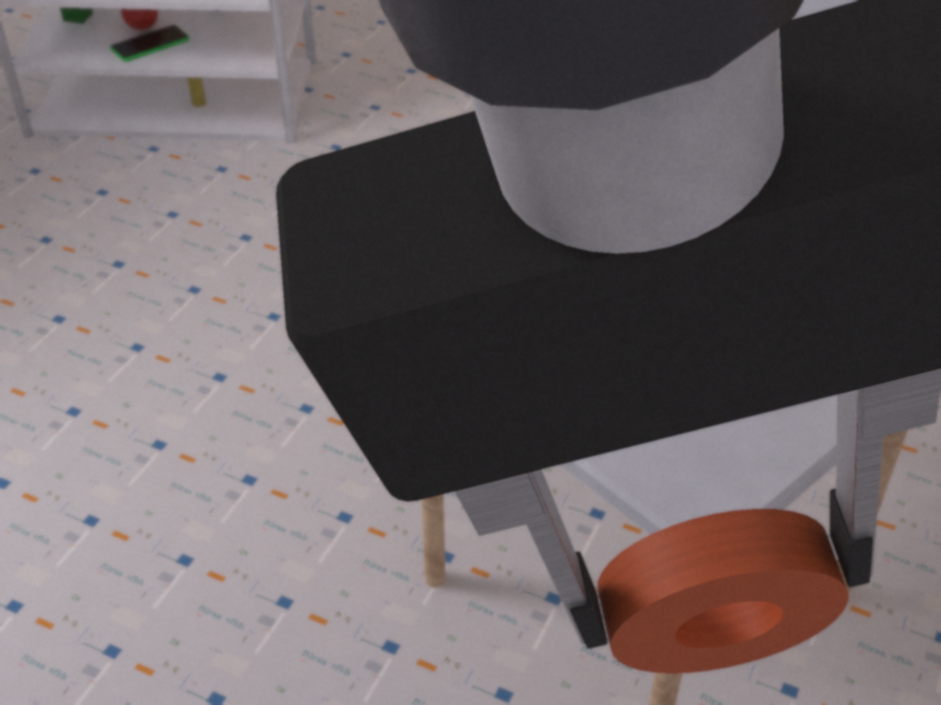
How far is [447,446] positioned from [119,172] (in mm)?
2237

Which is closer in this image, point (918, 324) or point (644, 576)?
point (918, 324)

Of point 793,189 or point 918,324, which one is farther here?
point 918,324

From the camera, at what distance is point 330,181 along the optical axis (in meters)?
0.218

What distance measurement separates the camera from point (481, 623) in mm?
1591

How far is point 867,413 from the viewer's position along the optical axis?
269 mm

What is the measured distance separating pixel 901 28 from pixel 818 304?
0.158 feet

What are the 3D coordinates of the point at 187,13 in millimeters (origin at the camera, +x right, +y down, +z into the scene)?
(-575, -689, 2474)

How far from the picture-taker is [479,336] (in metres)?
0.203

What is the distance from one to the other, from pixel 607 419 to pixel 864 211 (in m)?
0.063

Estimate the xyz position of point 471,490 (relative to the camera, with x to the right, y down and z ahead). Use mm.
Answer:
(0, 31, 271)

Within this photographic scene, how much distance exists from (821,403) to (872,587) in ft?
1.656

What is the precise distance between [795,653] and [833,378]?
1425mm

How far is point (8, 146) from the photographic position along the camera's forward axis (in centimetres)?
239.6

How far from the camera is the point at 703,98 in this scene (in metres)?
0.166

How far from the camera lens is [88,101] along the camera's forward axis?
249.2cm

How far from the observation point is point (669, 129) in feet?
0.550

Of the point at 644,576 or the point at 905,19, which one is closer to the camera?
the point at 905,19

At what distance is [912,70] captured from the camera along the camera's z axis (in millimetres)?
200

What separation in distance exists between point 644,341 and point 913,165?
52 mm

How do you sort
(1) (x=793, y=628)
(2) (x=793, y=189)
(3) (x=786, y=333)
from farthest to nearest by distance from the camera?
(1) (x=793, y=628) → (3) (x=786, y=333) → (2) (x=793, y=189)

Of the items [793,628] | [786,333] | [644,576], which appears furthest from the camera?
[793,628]

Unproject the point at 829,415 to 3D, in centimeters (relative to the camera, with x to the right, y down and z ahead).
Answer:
(36.2, 6.4, 122.9)
